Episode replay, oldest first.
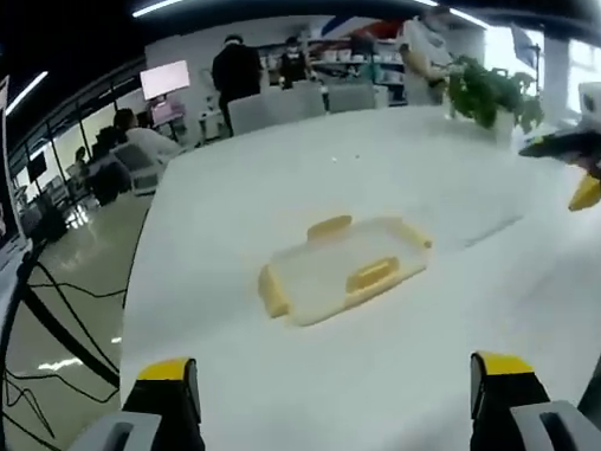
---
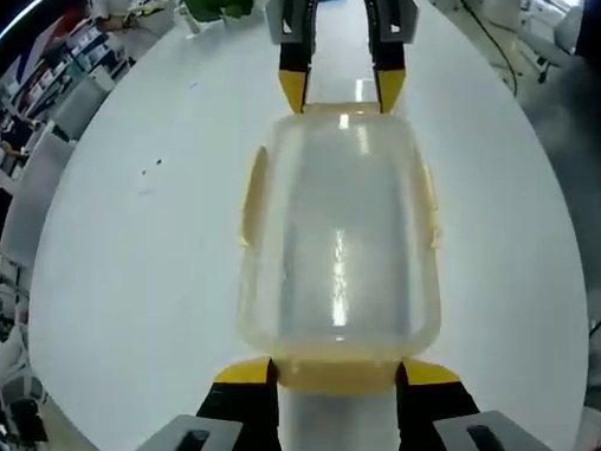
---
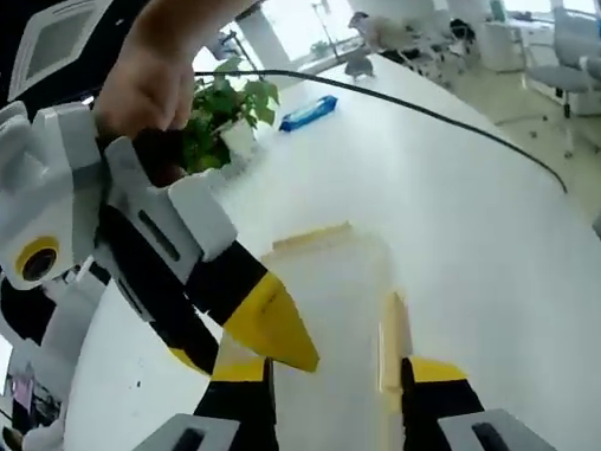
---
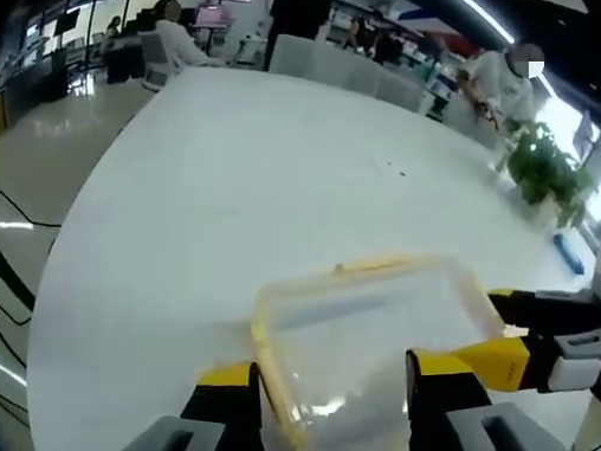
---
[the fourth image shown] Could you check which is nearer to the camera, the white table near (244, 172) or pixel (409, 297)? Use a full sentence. Comparing the white table near (244, 172) with pixel (409, 297), the nearer to the camera is pixel (409, 297).
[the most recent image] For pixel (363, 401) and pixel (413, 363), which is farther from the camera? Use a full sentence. Of pixel (363, 401) and pixel (413, 363), the more distant from the viewpoint is pixel (363, 401).
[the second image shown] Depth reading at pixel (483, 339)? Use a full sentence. From where the picture was taken, pixel (483, 339) is about 0.165 m away.
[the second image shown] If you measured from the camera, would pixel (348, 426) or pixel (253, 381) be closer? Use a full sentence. Between pixel (348, 426) and pixel (253, 381), the one closer to the camera is pixel (253, 381).
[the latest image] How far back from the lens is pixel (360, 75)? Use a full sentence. The camera is separated from pixel (360, 75) by 0.839 m.
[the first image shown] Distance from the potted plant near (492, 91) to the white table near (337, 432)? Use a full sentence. The white table near (337, 432) and the potted plant near (492, 91) sit about 0.897 m from each other.
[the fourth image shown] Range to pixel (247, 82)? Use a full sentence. Measured from the camera, pixel (247, 82) is 0.635 m away.
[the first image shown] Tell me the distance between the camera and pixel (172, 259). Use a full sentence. From where the picture was taken, pixel (172, 259) is about 0.354 m away.
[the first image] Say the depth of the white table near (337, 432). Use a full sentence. The distance between the camera and the white table near (337, 432) comes out to 0.137 m.
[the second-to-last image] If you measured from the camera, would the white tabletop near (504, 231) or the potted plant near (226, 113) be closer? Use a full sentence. Of the white tabletop near (504, 231) and the potted plant near (226, 113), the camera is closer to the white tabletop.
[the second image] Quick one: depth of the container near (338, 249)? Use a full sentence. In camera coordinates, the container near (338, 249) has a depth of 0.199 m.
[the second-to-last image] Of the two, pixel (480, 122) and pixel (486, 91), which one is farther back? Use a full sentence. Ranking pixel (480, 122) and pixel (486, 91) by depth, the farther comes out as pixel (486, 91).
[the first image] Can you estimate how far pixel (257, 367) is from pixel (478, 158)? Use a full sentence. The estimated distance from pixel (257, 367) to pixel (478, 158) is 0.651 m.
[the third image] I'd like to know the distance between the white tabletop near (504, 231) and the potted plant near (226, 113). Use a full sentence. The 3D distance between the white tabletop near (504, 231) and the potted plant near (226, 113) comes to 0.585 m.
